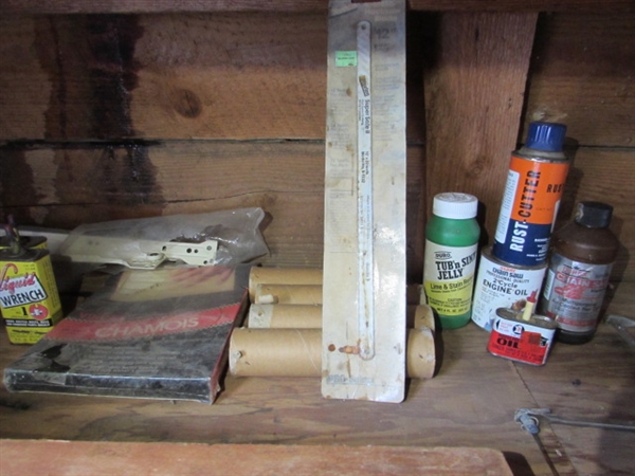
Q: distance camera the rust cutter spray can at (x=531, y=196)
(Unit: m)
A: 0.580 m.
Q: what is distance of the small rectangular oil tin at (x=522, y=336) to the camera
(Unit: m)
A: That's 0.583 m.
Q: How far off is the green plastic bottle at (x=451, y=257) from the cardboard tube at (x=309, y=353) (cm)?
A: Somewhere around 17.8 cm.
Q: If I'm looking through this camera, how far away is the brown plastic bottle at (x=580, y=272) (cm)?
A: I'd say 58.6 cm.
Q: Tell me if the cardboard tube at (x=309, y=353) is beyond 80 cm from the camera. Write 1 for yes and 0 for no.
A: 0
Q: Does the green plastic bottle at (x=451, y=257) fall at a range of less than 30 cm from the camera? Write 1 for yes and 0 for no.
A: 0
